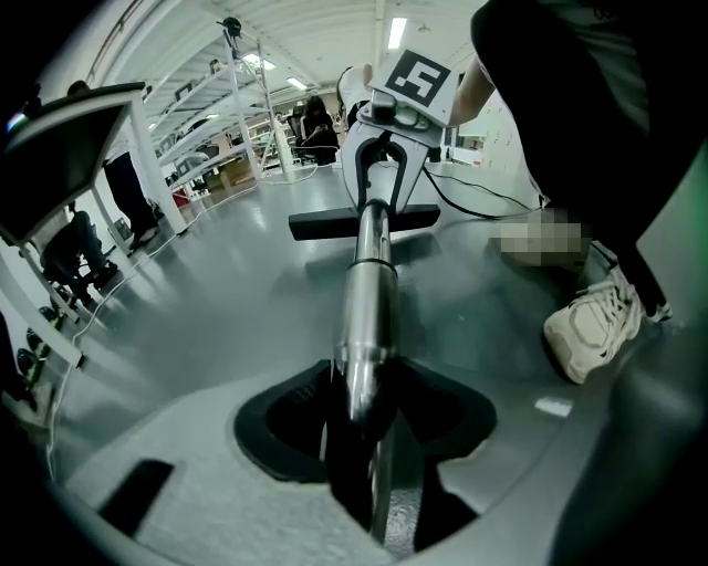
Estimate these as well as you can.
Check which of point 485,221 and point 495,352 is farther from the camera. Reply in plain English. Point 485,221 is deeper.
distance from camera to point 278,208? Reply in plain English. Point 278,208 sits about 529 millimeters away.
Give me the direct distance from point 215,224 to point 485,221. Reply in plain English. That's roughly 925 millimeters.
